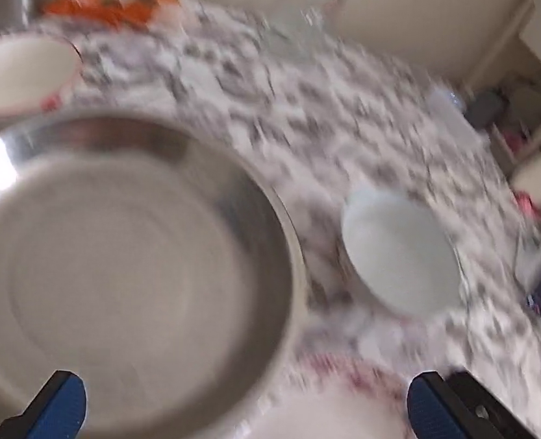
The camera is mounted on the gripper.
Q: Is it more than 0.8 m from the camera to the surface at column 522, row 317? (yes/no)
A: No
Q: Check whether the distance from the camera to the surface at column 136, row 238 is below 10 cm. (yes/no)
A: No
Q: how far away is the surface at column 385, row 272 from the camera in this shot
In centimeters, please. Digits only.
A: 32
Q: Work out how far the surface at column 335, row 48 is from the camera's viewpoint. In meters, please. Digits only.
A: 0.57
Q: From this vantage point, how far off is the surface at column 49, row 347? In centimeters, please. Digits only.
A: 19
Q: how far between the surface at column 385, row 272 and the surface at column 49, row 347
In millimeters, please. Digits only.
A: 256
